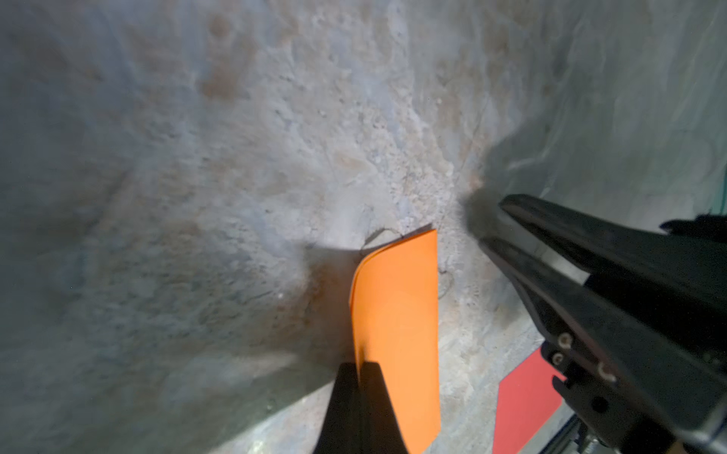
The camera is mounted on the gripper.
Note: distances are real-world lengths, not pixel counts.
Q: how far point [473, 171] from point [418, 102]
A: I get 4.1 cm.
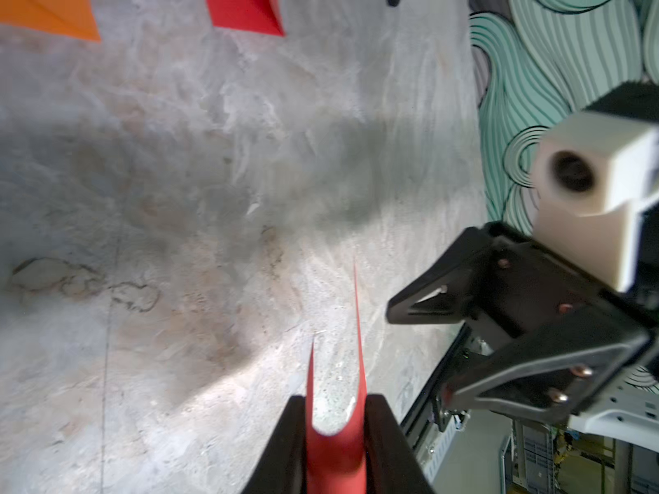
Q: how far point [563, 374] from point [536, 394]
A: I get 1.8 cm.
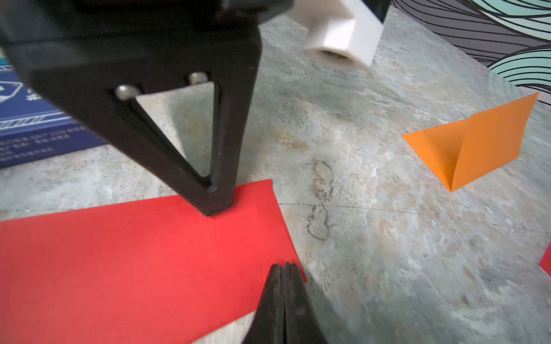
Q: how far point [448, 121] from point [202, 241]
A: I get 27.0 cm.
